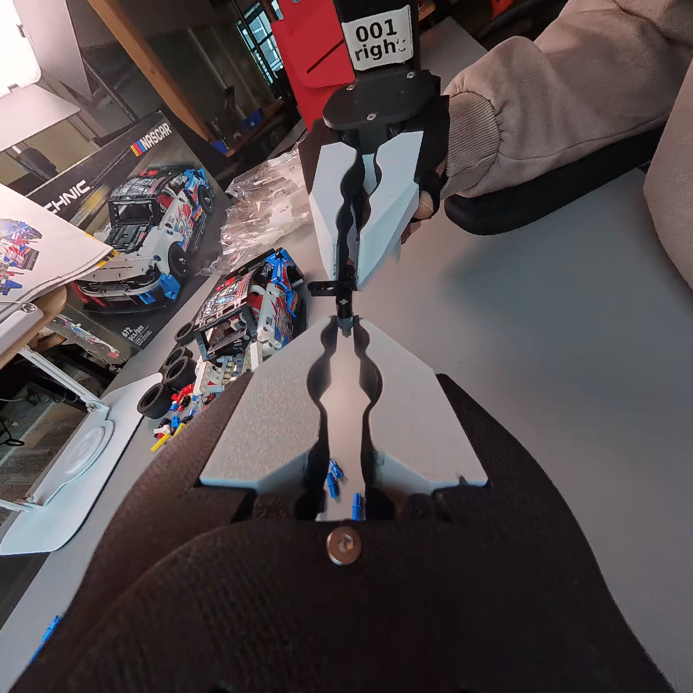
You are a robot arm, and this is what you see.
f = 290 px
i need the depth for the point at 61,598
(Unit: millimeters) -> 254 millimeters
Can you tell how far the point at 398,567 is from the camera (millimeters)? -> 47 millimeters
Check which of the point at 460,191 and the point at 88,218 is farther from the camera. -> the point at 88,218
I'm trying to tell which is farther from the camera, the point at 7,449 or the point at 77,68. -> the point at 7,449
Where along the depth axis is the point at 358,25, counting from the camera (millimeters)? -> 170 millimeters
